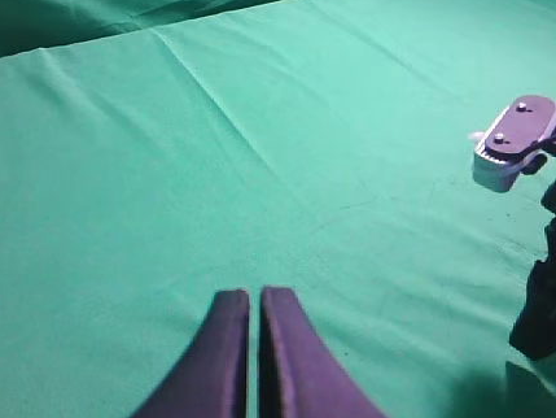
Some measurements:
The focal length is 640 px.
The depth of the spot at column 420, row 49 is 74.9 centimetres.
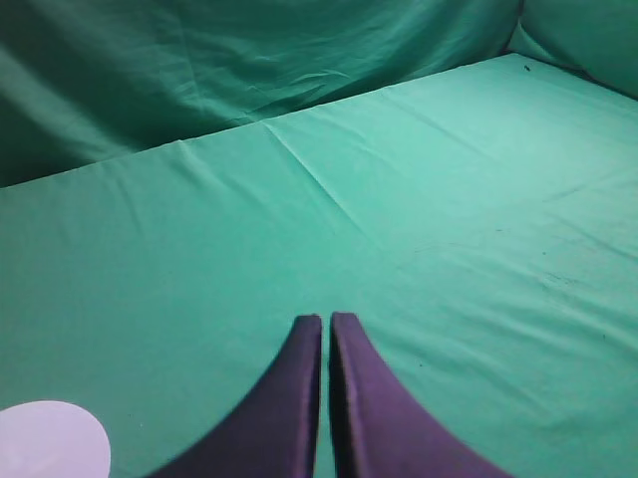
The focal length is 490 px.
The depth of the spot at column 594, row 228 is 56.3 centimetres.
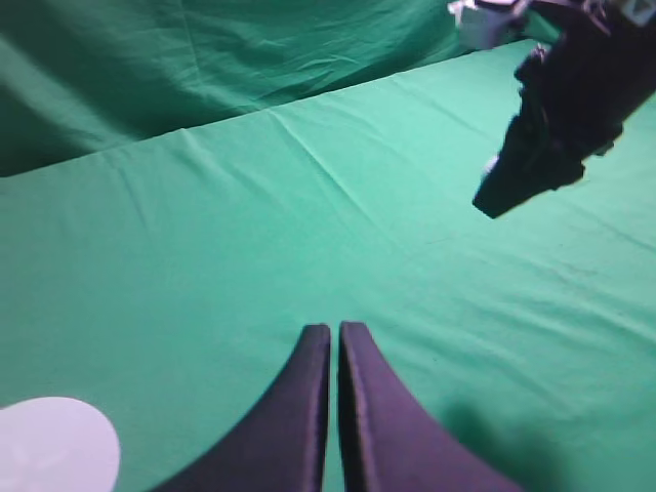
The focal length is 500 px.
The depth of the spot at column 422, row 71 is 85.1 centimetres.
